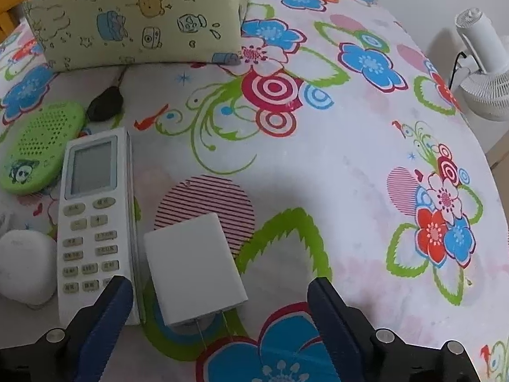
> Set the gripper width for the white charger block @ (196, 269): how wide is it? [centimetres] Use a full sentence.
A gripper closing on the white charger block @ (196, 269) needs an opening of about 3.8 cm.
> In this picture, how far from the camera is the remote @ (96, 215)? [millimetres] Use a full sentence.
Seen from the camera, the remote @ (96, 215) lies at a depth of 135 mm.
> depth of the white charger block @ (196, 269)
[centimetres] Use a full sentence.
In camera coordinates, the white charger block @ (196, 269) has a depth of 11.9 cm.
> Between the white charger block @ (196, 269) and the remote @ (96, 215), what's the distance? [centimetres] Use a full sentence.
A straight line from the white charger block @ (196, 269) to the remote @ (96, 215) would be 6.3 cm long.
